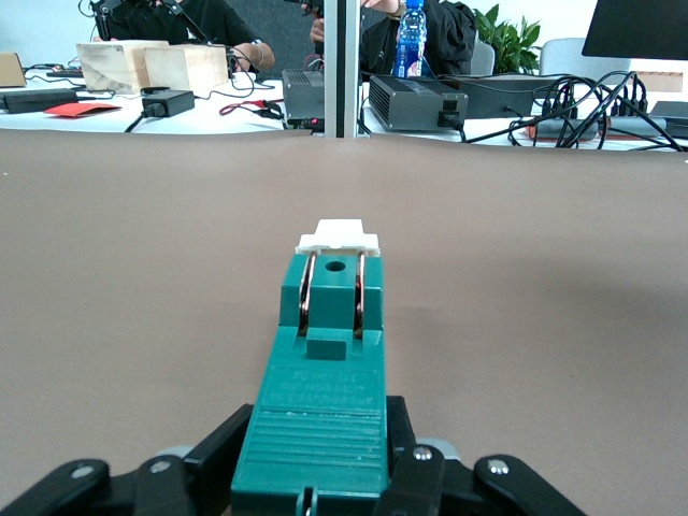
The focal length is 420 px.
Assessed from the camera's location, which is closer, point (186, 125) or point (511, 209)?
point (511, 209)

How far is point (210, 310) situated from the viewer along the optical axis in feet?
0.730

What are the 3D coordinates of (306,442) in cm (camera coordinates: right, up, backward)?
(-1.2, -5.2, -11.9)

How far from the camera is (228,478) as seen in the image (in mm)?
123

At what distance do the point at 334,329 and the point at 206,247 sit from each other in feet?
0.517

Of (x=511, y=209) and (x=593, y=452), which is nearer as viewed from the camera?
(x=593, y=452)

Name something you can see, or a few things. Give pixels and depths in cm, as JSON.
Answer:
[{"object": "load switch", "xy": [324, 388], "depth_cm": 13.7}]

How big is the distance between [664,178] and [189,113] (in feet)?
2.262

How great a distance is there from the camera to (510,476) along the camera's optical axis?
103 mm

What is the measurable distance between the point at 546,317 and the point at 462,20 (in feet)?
4.097

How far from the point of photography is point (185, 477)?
10.6 centimetres

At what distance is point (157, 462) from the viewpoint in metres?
0.113

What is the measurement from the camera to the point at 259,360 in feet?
0.625

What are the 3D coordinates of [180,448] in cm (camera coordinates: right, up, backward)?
(-5.7, -6.4, -14.2)

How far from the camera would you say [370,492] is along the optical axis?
0.106 metres

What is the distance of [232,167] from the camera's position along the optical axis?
0.441 metres

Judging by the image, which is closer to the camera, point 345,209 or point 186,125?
point 345,209

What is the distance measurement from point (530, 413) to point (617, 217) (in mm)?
255
